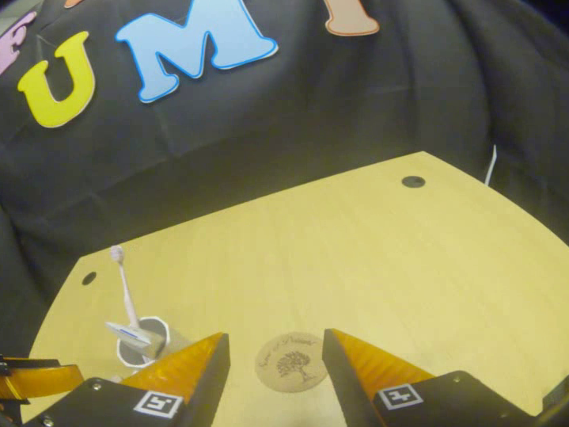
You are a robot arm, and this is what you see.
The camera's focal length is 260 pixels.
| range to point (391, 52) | 482 millimeters |
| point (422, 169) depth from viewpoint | 546 millimeters |
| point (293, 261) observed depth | 412 millimeters |
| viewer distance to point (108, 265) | 553 millimeters |
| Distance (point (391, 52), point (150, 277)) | 838 millimeters |
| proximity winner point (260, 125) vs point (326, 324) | point (326, 324) |
